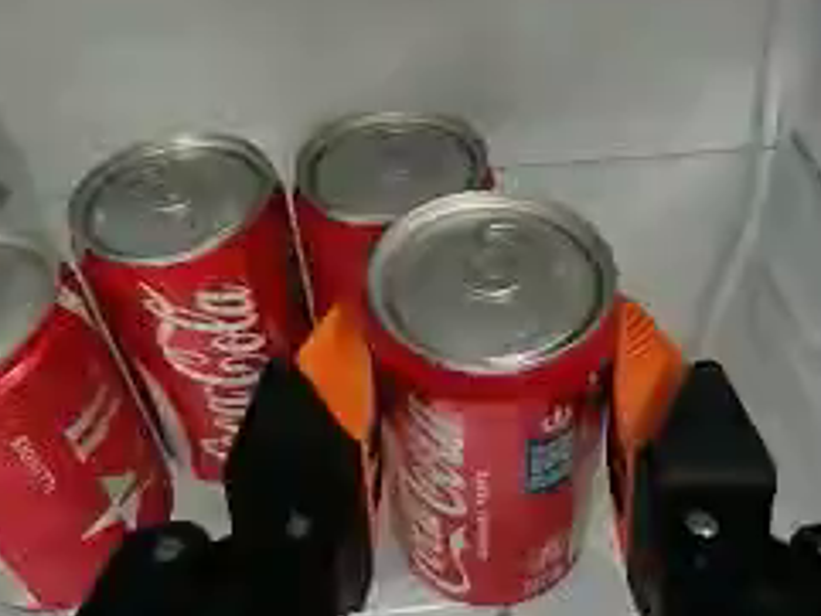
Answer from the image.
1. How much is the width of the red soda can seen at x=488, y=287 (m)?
That'd be about 0.039 m.
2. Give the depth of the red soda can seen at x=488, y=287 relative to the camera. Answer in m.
0.143 m from the camera.
